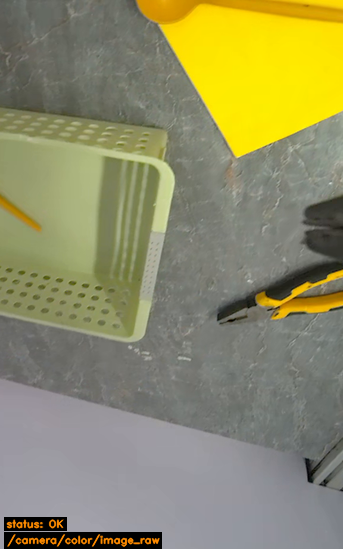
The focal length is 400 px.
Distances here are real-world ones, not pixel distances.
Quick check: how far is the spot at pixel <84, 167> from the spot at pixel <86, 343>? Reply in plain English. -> The straight-line distance between the spot at pixel <84, 167> and the spot at pixel <86, 343> is 28.0 centimeters.
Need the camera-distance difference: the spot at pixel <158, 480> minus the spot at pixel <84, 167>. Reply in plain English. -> Relative to the spot at pixel <84, 167>, the spot at pixel <158, 480> is further back by 27.6 centimeters.
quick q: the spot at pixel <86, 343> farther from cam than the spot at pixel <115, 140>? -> yes
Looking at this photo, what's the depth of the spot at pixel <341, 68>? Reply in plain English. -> Relative to the camera, the spot at pixel <341, 68> sits at a depth of 31.3 centimeters.
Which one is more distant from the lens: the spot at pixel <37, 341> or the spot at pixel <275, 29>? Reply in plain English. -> Of the spot at pixel <37, 341> and the spot at pixel <275, 29>, the more distant from the viewpoint is the spot at pixel <37, 341>.
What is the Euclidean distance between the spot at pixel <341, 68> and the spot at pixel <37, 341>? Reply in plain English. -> Going straight from the spot at pixel <341, 68> to the spot at pixel <37, 341> covers 48.2 centimeters.
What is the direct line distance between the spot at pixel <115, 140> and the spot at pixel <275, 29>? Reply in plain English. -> In the real scene, the spot at pixel <115, 140> and the spot at pixel <275, 29> are separated by 13.7 centimeters, point to point.
